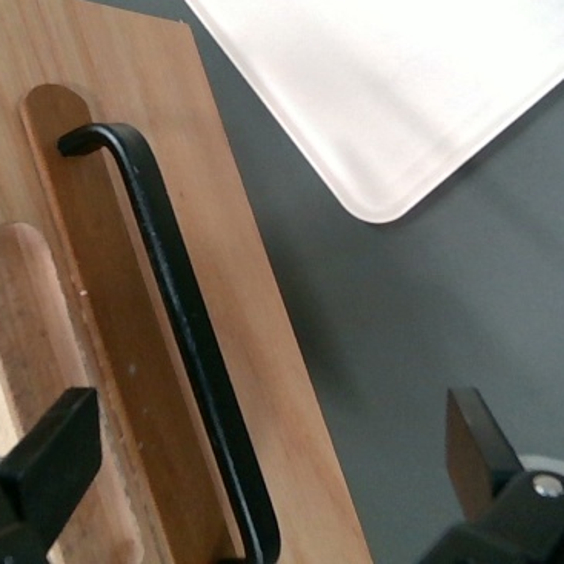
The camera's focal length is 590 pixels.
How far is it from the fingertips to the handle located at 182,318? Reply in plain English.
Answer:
From the end effector fingertips to the handle located at 182,318 it is 3.7 cm.
